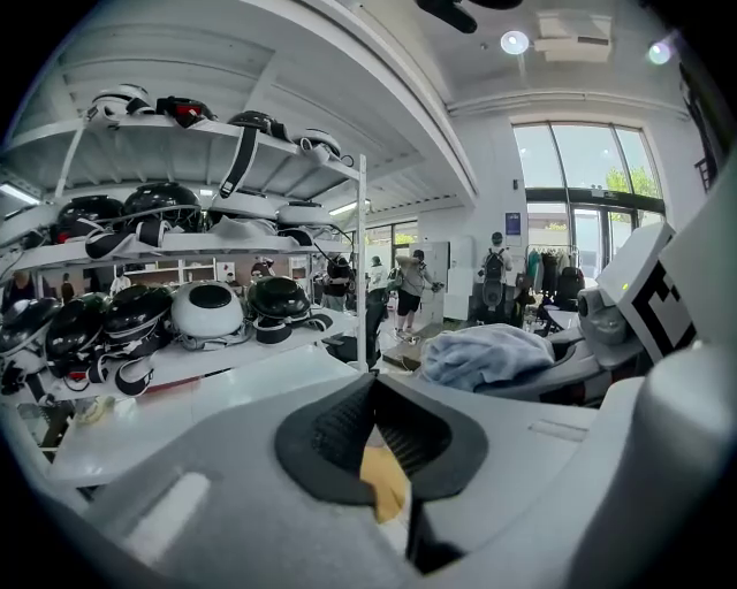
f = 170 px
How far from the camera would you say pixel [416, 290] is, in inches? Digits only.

115.9

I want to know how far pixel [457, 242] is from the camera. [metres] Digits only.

3.091

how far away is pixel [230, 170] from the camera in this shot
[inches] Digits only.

15.6

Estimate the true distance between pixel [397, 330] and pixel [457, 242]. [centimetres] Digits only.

205.1

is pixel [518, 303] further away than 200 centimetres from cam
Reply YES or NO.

YES

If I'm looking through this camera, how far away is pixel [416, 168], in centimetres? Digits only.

230.5

